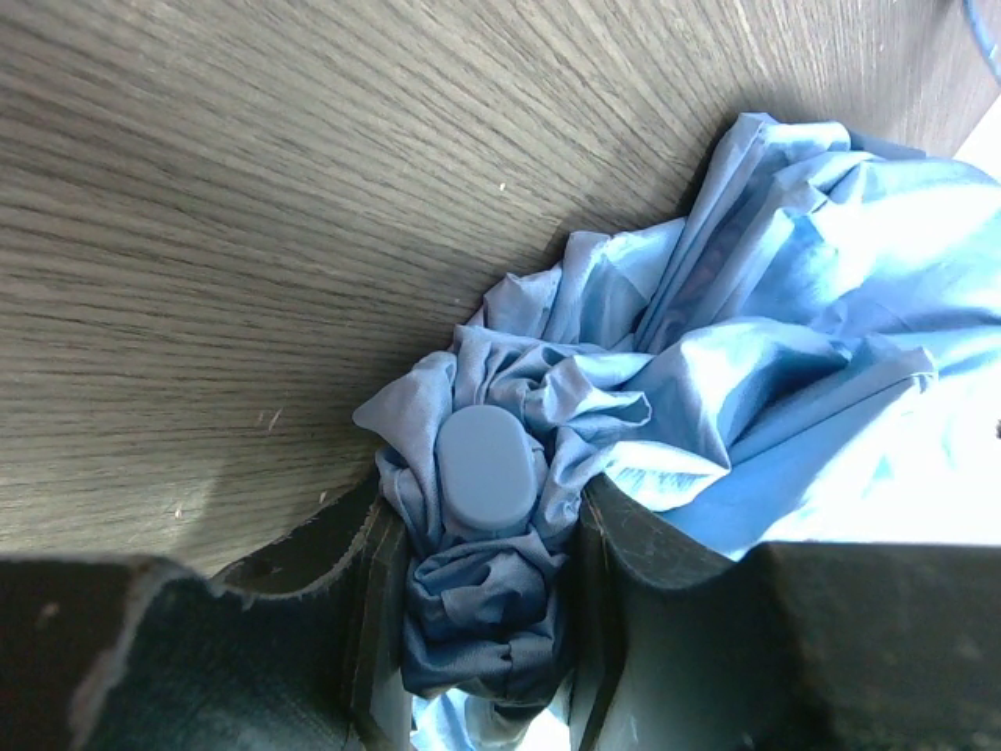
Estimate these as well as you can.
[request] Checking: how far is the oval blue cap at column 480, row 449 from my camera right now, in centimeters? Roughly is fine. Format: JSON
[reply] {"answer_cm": 11}
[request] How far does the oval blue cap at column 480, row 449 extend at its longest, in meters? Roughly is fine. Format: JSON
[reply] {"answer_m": 0.02}
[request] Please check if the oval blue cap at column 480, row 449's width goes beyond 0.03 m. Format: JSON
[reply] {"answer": false}
